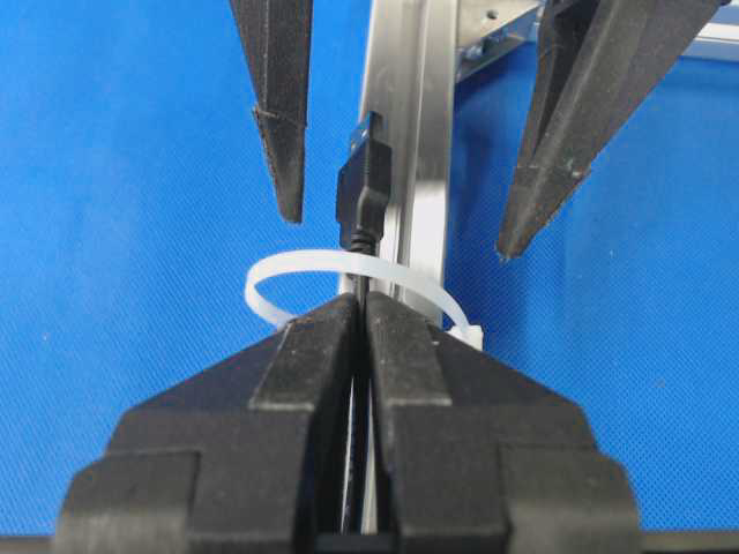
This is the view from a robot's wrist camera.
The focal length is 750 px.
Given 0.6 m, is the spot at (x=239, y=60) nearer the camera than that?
Yes

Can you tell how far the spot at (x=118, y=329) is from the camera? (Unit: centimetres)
Its depth is about 22.6 cm.

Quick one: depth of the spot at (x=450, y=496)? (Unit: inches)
The depth is 2.8 in.

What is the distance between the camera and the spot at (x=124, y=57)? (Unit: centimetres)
I'd estimate 27.4 cm.

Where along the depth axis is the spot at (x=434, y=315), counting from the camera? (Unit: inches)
It's 7.8 in away.

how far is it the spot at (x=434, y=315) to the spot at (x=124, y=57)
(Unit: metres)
Close to 0.160 m.

